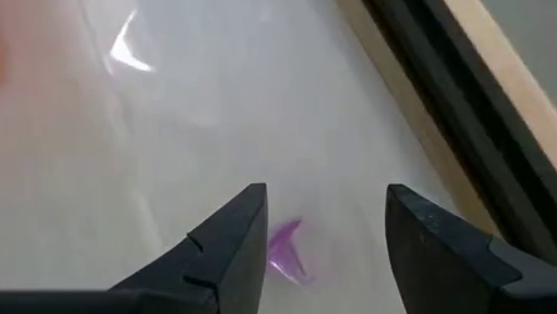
- How much further along its pointing direction must the tool tip go to reach the level of the tiny purple trinket?
- 2.8 centimetres
- What would it take, sideways and vertically, for the arm to point at the tiny purple trinket?
- Left: 1.4 centimetres; down: 3.3 centimetres
